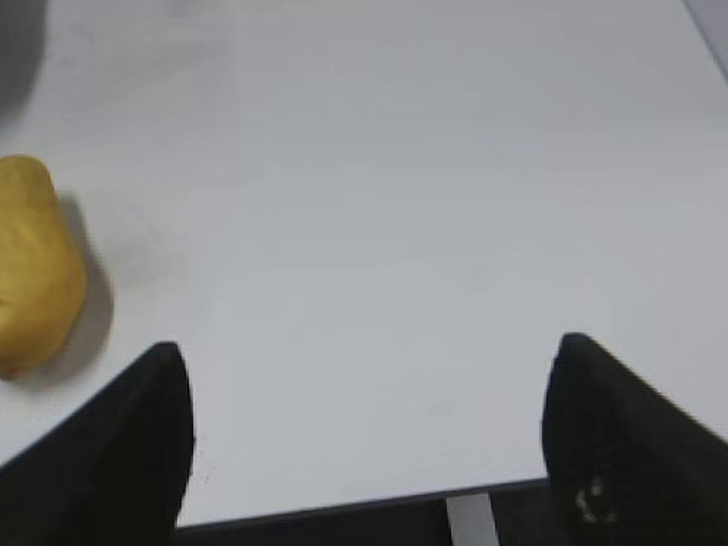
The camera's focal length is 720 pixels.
### Which object, point (84,438) or point (54,252), has more distance to the camera?
point (54,252)

### need distance point (38,480) to point (54,252)
Answer in mm. Leave out the unit.
275

### Please compare point (268,13) and point (213,280) and say which is nearer to the camera.
point (213,280)

### Which object, point (454,60) or point (38,480), has more distance to the camera?
point (454,60)

### Let me know the depth of point (151,75). Answer in mm. Leave out the unit.
447

### Q: distance between point (268,13) and point (454,60)? Answer in mm. Leave out the unit.
127

### What's the straight distance from point (151,75) over to point (213,280)? Answer in mm. Leave out the unit.
153

